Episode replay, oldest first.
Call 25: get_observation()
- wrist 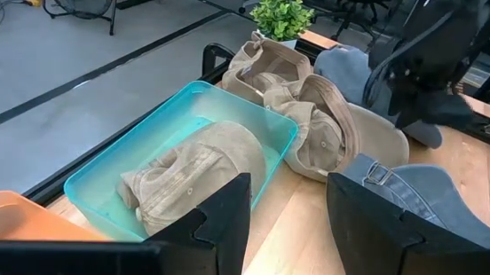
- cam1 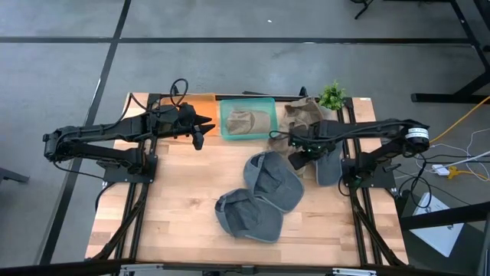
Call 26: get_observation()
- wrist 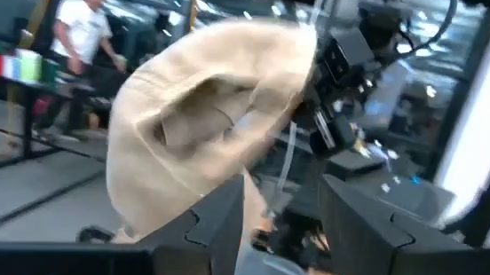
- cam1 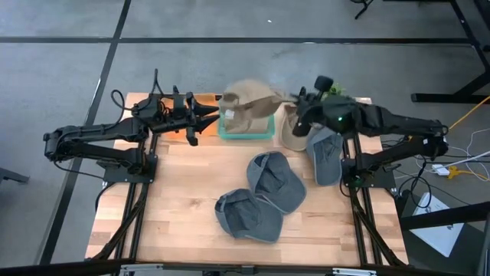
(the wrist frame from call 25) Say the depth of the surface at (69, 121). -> approximately 1.65 meters
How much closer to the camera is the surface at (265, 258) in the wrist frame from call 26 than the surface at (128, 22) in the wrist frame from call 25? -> 2.07 meters
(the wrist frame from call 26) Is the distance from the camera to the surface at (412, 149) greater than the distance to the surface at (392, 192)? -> yep
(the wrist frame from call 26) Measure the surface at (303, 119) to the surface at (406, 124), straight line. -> approximately 3.50 meters
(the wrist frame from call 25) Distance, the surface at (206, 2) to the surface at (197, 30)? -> approximately 0.68 meters
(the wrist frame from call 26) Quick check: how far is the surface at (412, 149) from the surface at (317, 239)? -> approximately 3.17 meters
